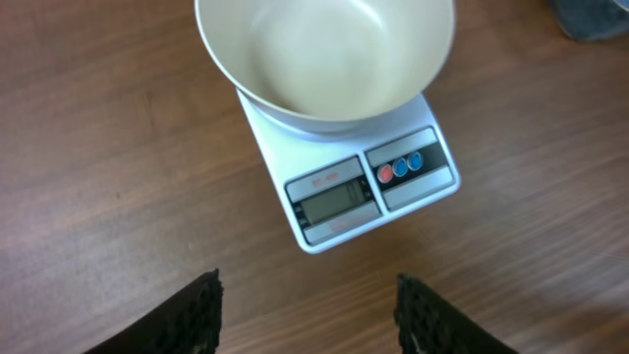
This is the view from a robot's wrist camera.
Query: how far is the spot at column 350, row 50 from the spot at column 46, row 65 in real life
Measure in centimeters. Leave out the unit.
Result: 27.5
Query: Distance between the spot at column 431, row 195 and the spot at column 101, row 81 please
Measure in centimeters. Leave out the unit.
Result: 31.3
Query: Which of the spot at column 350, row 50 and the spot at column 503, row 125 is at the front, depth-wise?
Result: spot at column 350, row 50
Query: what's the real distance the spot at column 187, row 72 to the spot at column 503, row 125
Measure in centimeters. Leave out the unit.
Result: 30.8
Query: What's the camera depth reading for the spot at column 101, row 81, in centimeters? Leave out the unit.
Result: 28.8
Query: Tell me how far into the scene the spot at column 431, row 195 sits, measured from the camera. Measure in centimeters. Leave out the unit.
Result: 27.3
